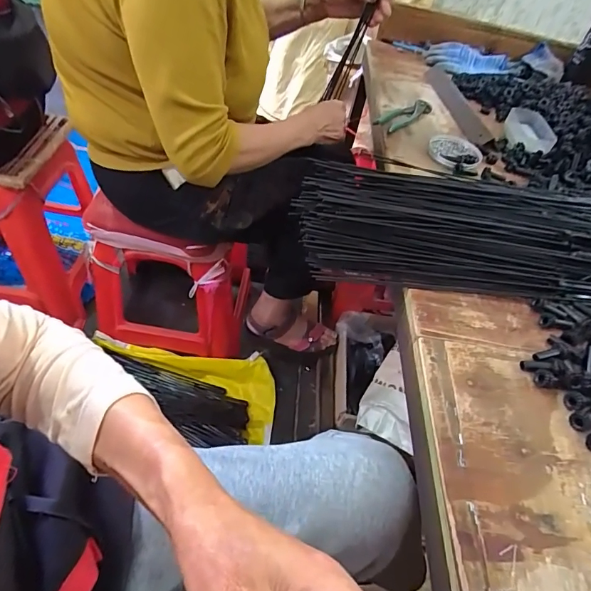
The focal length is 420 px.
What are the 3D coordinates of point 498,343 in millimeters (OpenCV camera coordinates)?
(222, 52, 463)

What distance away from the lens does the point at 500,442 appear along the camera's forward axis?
15.17 inches

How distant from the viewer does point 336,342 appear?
1098 millimetres

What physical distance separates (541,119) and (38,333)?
0.880 metres

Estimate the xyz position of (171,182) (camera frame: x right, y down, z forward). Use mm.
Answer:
(-221, -202, 758)

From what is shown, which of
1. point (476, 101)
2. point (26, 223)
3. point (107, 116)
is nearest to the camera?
point (107, 116)

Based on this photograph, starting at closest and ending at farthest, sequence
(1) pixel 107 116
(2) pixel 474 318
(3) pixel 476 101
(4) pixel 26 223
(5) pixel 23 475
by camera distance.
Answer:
(5) pixel 23 475, (2) pixel 474 318, (1) pixel 107 116, (3) pixel 476 101, (4) pixel 26 223

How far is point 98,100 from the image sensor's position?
67.5cm

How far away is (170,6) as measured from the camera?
0.551 meters

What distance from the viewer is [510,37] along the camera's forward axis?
100.8 cm

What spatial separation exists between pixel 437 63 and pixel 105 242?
844 mm

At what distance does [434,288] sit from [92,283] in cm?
87.7

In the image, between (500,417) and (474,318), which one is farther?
(474,318)

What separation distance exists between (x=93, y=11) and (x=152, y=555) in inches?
25.44

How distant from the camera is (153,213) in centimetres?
82.5

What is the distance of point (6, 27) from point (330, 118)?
25.88 inches

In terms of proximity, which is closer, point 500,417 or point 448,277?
point 500,417

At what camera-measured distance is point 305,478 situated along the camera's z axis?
0.389 meters

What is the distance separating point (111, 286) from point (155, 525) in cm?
80.3

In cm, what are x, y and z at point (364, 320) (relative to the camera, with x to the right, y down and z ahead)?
(18.1, 6.4, 110.6)

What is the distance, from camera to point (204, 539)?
209 millimetres

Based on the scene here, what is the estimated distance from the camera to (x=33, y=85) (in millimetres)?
877

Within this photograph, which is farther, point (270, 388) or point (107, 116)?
point (270, 388)
